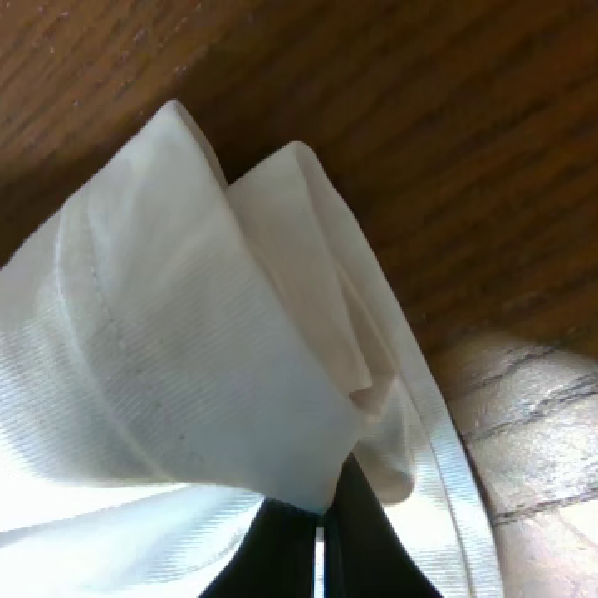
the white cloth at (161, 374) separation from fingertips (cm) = 4
